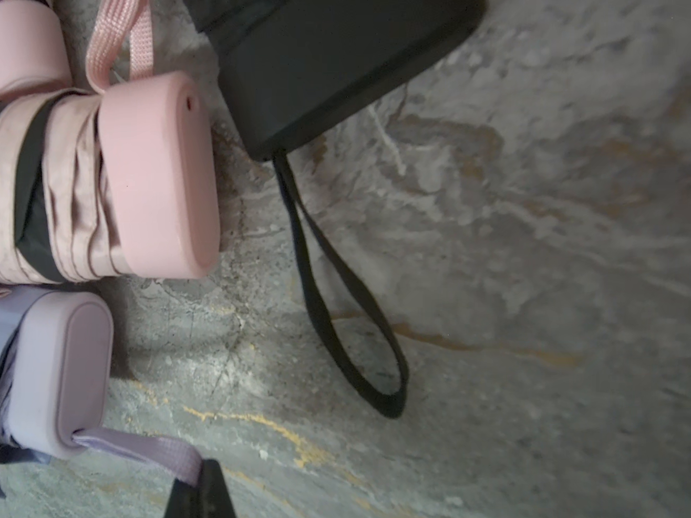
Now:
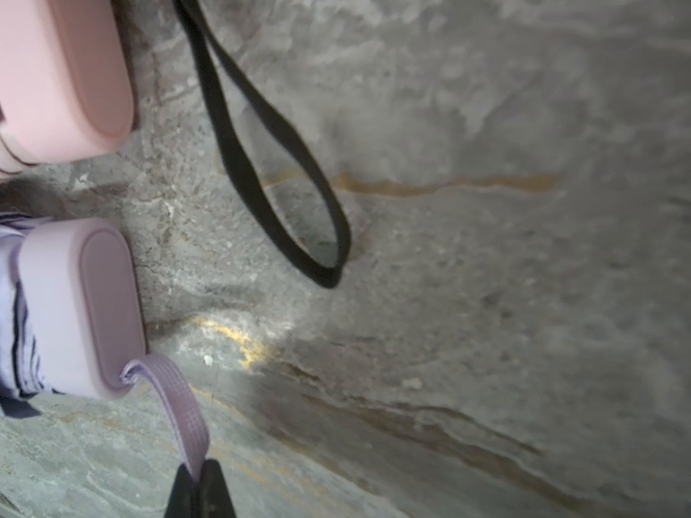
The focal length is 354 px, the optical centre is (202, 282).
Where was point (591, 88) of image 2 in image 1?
[603, 300]
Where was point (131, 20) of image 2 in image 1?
[224, 171]
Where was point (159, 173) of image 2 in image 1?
[234, 291]
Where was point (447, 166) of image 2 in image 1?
[491, 334]
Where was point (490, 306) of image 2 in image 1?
[524, 447]
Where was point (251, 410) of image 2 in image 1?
[302, 504]
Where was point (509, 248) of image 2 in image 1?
[540, 404]
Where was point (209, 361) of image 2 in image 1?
[264, 455]
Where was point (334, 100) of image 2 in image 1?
[399, 266]
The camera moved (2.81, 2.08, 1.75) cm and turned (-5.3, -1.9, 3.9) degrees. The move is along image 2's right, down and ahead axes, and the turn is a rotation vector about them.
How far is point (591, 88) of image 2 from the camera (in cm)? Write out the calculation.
In image 1: (603, 300)
Lens distortion: small, but non-square pixels can throw off triangulation
Estimated depth: about 6.0 cm
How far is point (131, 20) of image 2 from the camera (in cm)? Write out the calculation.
In image 1: (224, 171)
Lens distortion: small, but non-square pixels can throw off triangulation
Estimated depth: about 9.7 cm
